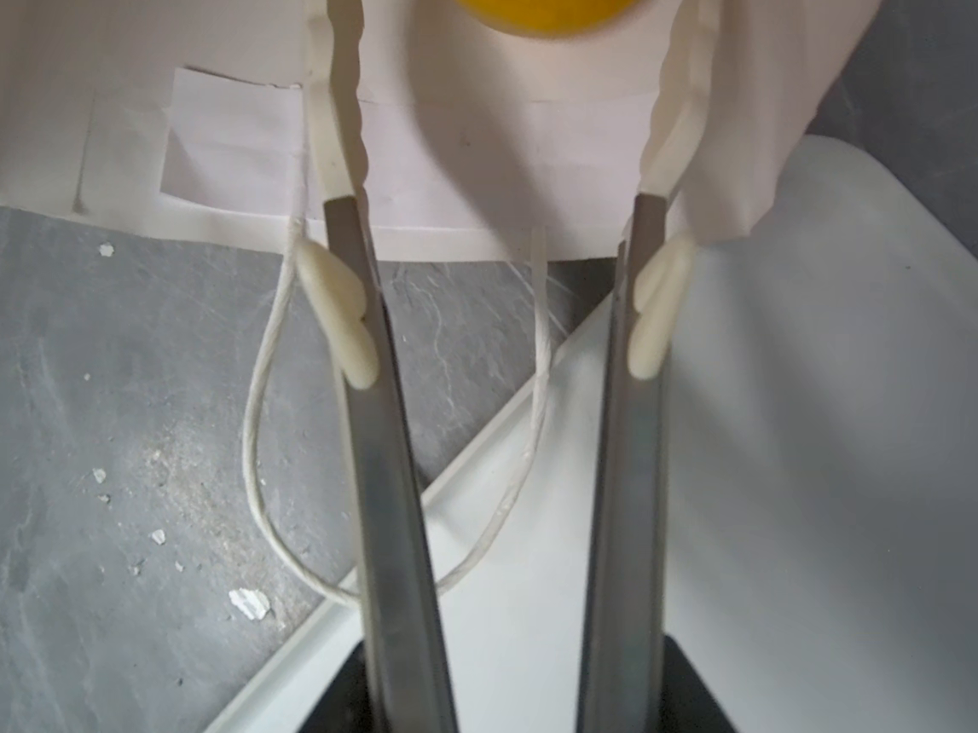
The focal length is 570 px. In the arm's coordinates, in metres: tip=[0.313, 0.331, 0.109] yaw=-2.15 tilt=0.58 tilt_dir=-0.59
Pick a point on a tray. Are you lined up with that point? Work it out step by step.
Tray: at (897, 464)
Where the gripper would land: (504, 540)
Error right in the picture ≈ 0.127 m
Error up in the picture ≈ 0.021 m
Picture right, in the arm's axes = (cos(yaw), sin(yaw)) = (cos(-2.15), sin(-2.15)) = (-0.547, -0.837)
Picture up, in the arm's axes = (-sin(yaw), cos(yaw)) = (0.837, -0.547)
Move = error right × picture right + error up × picture up = 0.127 × (-0.547, -0.837) + 0.021 × (0.837, -0.547) = (-0.052, -0.118) m
Goal = tip + move = (0.313, 0.331) + (-0.052, -0.118) = (0.261, 0.213) m
Distance to move = √((-0.052)² + (-0.118)²) = 0.129 m
Lined up (within 0.02 m)? 0.129 ≥ 0.02, so no
